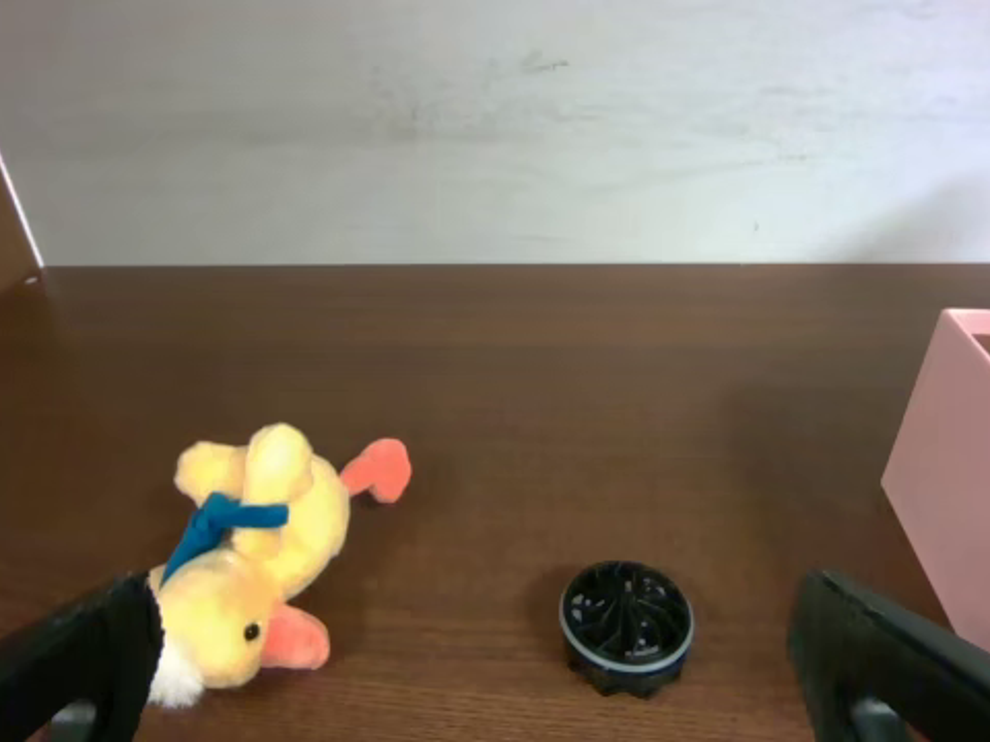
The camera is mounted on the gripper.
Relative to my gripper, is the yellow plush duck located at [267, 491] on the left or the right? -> left
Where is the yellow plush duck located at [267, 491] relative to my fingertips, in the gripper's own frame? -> left by 88 millimetres, down by 94 millimetres, forward by 156 millimetres
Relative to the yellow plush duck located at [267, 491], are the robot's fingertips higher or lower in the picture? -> lower
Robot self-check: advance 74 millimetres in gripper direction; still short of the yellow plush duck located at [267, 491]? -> yes
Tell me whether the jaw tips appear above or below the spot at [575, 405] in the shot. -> below
